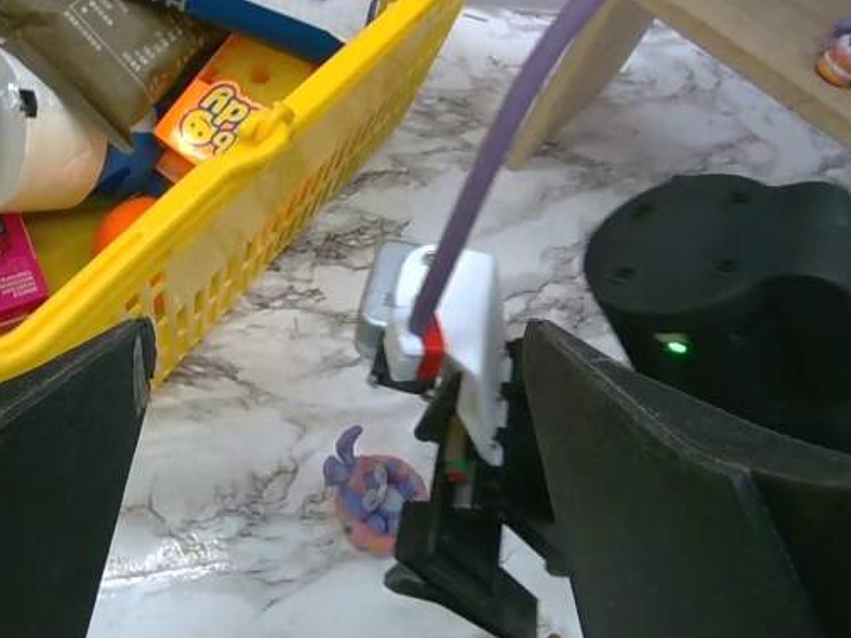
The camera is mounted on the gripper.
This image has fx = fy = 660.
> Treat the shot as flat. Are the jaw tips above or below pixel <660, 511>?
above
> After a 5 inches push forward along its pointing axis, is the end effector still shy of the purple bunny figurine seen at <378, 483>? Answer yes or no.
no
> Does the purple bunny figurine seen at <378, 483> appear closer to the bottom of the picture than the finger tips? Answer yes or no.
yes
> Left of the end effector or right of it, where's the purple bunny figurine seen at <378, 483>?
right
